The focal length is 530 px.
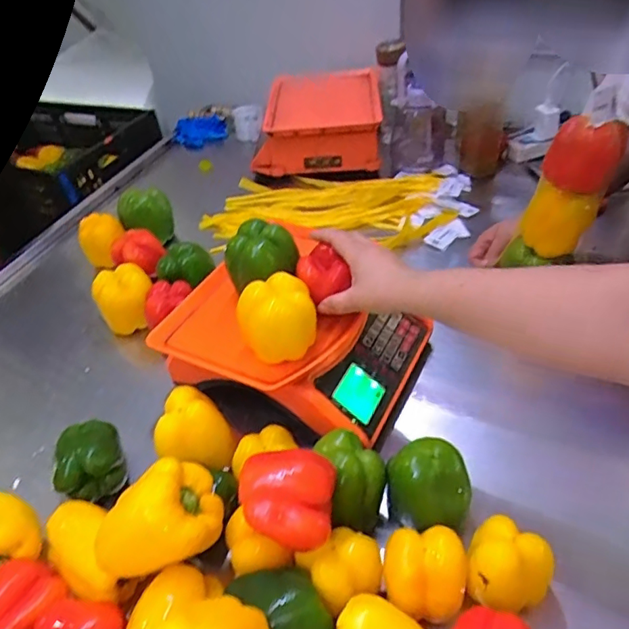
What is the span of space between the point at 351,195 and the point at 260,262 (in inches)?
20.83

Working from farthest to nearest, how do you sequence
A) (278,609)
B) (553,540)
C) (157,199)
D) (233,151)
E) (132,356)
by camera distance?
(233,151), (157,199), (132,356), (553,540), (278,609)

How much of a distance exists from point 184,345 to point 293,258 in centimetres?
17.0

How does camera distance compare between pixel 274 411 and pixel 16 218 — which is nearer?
pixel 274 411

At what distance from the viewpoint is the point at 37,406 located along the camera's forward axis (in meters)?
0.75

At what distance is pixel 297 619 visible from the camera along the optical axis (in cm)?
43.3

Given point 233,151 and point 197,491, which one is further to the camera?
point 233,151

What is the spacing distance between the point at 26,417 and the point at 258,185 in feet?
2.15

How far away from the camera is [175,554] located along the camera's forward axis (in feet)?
1.50

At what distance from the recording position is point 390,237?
99.3cm

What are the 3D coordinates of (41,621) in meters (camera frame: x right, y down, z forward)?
(-0.245, 0.275, 0.473)

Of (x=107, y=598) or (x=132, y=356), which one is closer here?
(x=107, y=598)

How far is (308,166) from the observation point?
116.8 centimetres

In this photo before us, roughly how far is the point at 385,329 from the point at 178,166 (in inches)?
31.38

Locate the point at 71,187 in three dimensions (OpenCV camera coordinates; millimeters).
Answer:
(-659, -344, 1429)

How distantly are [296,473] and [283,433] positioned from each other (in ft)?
0.49

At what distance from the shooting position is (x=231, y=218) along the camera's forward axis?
3.533ft

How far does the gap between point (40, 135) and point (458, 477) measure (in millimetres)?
2024

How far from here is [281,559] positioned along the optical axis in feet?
1.61

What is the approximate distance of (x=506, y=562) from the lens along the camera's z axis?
453 millimetres

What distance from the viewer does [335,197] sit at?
1095 mm

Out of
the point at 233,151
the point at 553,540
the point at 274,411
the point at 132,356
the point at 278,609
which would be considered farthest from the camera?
the point at 233,151

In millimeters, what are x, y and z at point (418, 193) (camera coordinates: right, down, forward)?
(217, -252, 1094)
